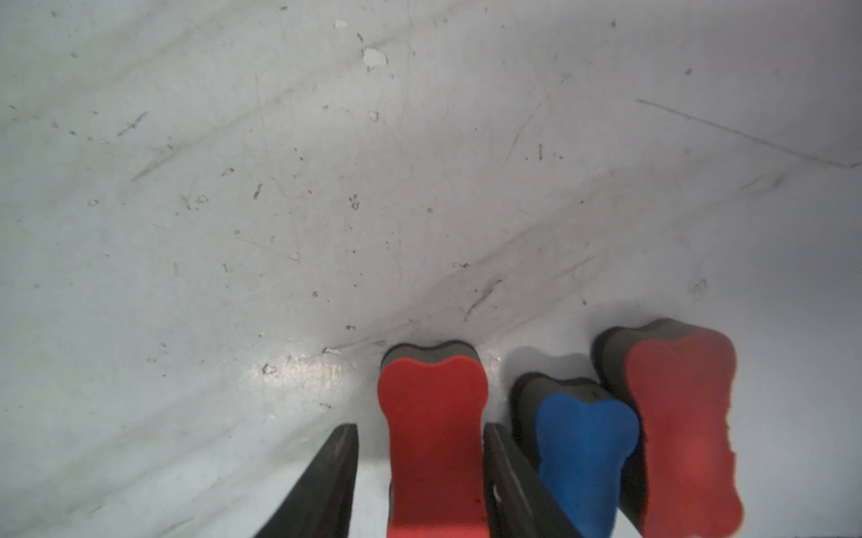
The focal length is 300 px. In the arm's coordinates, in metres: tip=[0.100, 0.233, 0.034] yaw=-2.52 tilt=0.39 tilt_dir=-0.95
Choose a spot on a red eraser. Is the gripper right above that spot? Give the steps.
Red eraser: pixel (434, 396)
Where the gripper would land: (421, 439)
Gap right in the image ~ 0.005 m
Gap up in the image ~ 0.012 m
Image right, in the arm's axes = (cos(yaw), sin(yaw)) = (cos(-2.52), sin(-2.52)) = (-0.813, -0.582)
Image up, in the arm's axes = (-sin(yaw), cos(yaw)) = (0.582, -0.813)
Move = gap right * image right + gap up * image up = 0.005 * (-0.813, -0.582) + 0.012 * (0.582, -0.813) = (0.003, -0.013) m
Target = tip + move = (0.100, 0.233) + (0.003, -0.013) = (0.103, 0.220) m
Distance to move = sqrt(0.003**2 + (-0.013)**2) = 0.013 m
Lined up (within 0.02 m)? 0.013 < 0.02, so yes
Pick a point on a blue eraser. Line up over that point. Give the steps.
Blue eraser: pixel (582, 442)
Where the gripper would land: (421, 439)
Gap right in the image ~ 0.051 m
Gap up in the image ~ -0.001 m
Image right, in the arm's axes = (cos(yaw), sin(yaw)) = (cos(-2.52), sin(-2.52)) = (-0.813, -0.582)
Image up, in the arm's axes = (-sin(yaw), cos(yaw)) = (0.582, -0.813)
Move = gap right * image right + gap up * image up = 0.051 * (-0.813, -0.582) + (-0.001) * (0.582, -0.813) = (-0.042, -0.029) m
Target = tip + move = (0.100, 0.233) + (-0.042, -0.029) = (0.058, 0.204) m
Distance to move = sqrt((-0.042)**2 + (-0.029)**2) = 0.051 m
Lined up already (within 0.02 m)? 0.051 >= 0.02, so no
